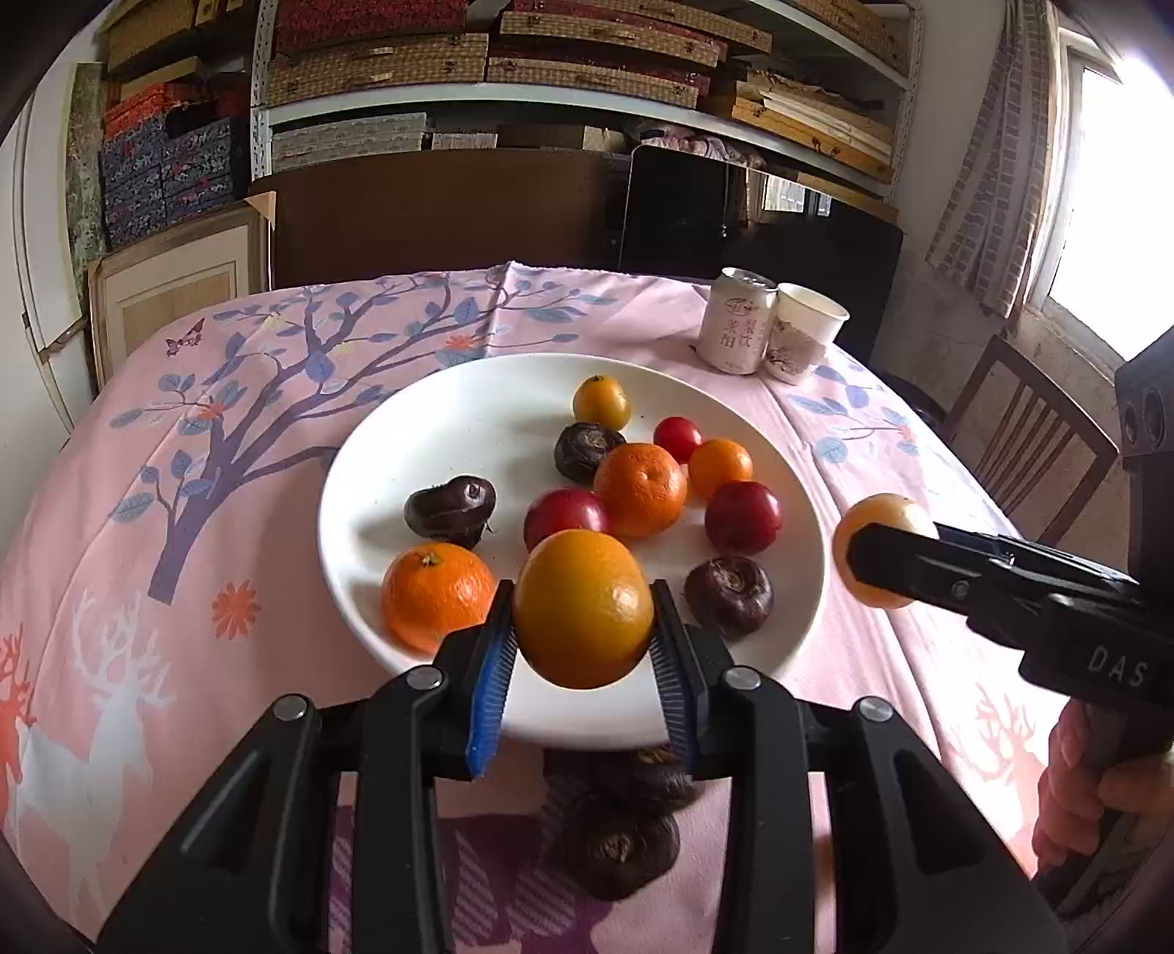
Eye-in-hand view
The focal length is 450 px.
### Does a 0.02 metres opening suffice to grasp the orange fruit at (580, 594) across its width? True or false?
false

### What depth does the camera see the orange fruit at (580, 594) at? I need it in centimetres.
9.8 centimetres

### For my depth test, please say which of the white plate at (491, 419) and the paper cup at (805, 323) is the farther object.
the paper cup

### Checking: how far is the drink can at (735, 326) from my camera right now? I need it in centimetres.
36.6 centimetres

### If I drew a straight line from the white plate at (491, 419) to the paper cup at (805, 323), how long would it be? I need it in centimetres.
28.6 centimetres

